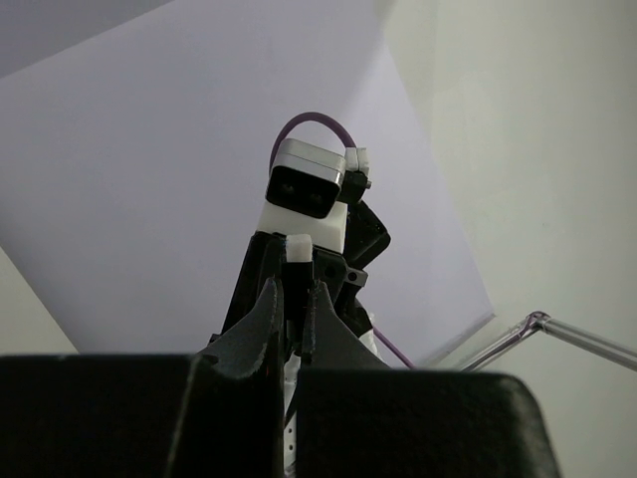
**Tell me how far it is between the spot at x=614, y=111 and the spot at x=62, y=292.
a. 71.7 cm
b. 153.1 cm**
b.

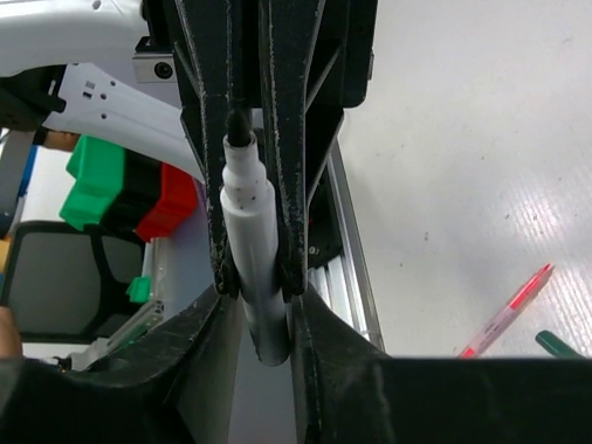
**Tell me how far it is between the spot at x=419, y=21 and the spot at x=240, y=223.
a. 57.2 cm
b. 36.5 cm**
a.

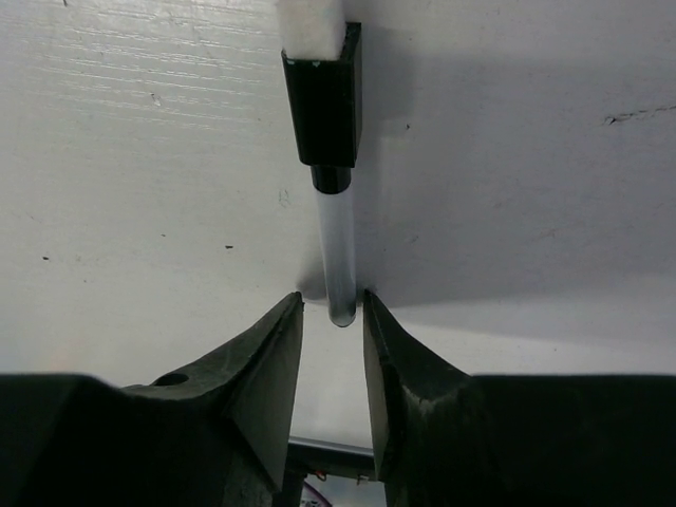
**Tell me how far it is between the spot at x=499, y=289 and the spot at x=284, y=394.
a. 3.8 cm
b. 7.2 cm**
b.

